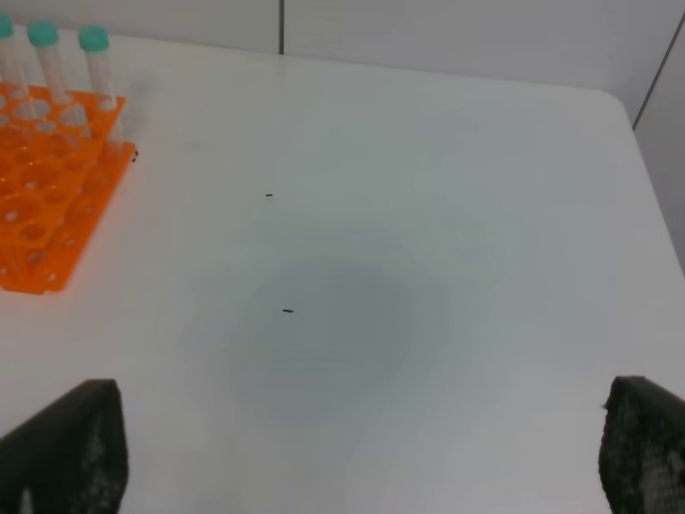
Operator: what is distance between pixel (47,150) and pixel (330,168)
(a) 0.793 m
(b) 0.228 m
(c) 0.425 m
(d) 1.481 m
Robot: (b) 0.228 m
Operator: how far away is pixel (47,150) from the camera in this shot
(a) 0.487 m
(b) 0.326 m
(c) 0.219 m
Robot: (a) 0.487 m
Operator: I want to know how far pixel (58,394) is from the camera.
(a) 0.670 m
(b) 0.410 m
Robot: (b) 0.410 m
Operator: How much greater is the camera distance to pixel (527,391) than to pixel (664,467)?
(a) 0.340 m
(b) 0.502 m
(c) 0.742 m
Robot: (a) 0.340 m
